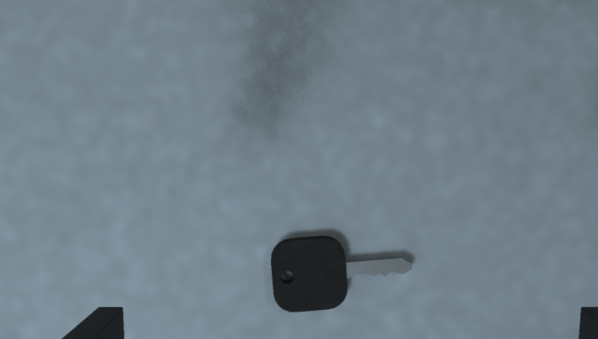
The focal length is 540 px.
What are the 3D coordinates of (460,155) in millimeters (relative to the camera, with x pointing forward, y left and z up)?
(165, -49, 4)

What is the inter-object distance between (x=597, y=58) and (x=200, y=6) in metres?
0.12

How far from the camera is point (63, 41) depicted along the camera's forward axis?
156 millimetres

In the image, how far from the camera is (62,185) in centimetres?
16.2

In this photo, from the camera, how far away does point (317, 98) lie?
16.1 cm

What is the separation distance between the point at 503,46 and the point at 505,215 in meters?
0.05

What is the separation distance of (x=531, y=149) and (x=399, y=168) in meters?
0.04

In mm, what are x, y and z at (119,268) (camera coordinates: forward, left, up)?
(166, 55, -30)

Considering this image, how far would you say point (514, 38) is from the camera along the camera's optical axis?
161 mm

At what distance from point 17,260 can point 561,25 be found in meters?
0.18

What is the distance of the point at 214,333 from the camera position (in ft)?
0.56

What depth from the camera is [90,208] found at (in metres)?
0.16

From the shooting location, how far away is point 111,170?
0.16m

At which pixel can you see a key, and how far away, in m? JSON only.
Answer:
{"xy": [321, 272], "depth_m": 0.166}

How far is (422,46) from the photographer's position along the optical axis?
0.525 feet
